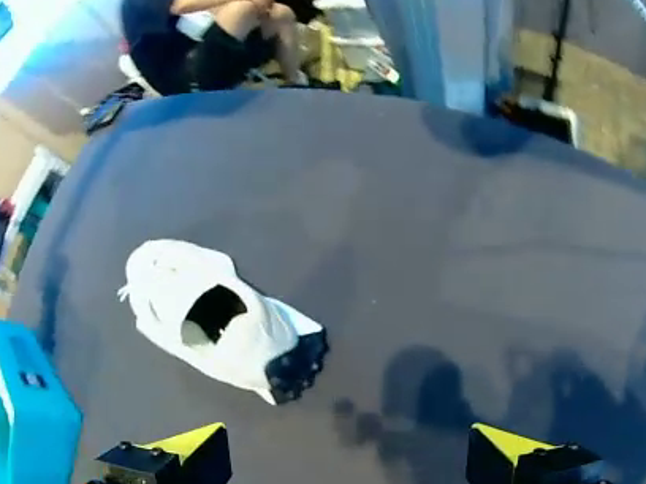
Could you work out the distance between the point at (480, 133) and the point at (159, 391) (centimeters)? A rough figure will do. About 52 cm, straight-line.
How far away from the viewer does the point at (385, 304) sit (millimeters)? It's 318 mm away.
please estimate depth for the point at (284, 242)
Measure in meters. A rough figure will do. Around 0.39 m.
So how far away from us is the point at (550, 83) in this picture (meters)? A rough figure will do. It's 0.93 m away.
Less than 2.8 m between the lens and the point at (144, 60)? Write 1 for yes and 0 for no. 1
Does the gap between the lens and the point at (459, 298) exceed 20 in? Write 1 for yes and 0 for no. 0
